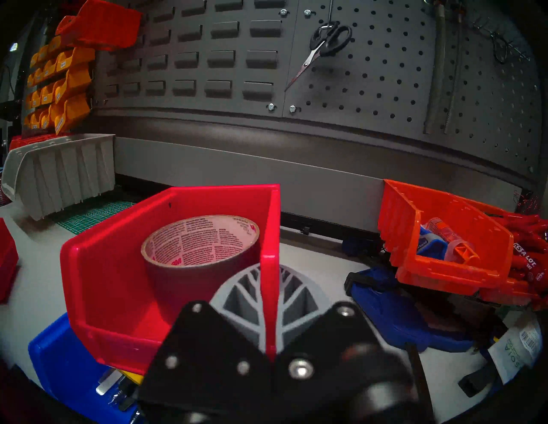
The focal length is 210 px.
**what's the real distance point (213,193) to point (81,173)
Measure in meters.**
0.361 meters.

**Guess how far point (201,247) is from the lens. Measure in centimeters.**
18.2 centimeters.

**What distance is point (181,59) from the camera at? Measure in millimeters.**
344 millimeters.

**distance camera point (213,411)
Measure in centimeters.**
3.7 centimeters.

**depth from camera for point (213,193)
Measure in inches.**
7.7 inches.

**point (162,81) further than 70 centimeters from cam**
No.

